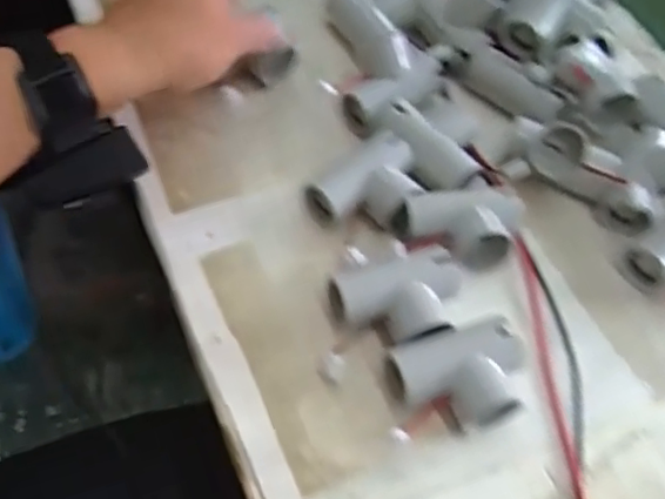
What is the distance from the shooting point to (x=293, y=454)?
15.60 inches

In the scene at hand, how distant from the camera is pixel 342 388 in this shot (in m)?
0.414

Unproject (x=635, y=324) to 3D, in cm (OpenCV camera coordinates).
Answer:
(19.0, 4.8, 47.4)

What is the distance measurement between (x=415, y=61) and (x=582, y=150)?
133mm

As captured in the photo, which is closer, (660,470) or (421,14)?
(660,470)

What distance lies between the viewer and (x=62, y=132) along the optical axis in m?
0.410

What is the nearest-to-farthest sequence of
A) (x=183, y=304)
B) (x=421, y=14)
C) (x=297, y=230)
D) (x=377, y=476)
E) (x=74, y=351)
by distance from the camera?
(x=377, y=476), (x=183, y=304), (x=297, y=230), (x=421, y=14), (x=74, y=351)

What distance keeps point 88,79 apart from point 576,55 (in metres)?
0.321

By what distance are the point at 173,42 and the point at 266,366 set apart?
20.3cm

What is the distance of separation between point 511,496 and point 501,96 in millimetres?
300

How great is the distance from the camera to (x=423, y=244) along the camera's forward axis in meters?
0.458

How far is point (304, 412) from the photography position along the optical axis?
1.351ft

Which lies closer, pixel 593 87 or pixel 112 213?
pixel 593 87

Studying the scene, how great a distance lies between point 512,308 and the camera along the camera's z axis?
1.501ft

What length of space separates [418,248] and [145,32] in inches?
8.34

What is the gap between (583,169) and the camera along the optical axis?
1.597 ft

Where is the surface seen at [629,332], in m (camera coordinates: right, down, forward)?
(0.185, 0.053, 0.471)

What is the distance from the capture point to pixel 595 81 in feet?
1.691

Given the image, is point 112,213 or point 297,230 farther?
point 112,213

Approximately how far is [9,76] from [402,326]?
26.1 centimetres

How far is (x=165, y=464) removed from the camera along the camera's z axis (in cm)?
50.5

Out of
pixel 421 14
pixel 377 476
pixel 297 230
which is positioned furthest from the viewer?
pixel 421 14

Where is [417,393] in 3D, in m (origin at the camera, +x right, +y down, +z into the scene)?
(0.047, 0.080, 0.406)
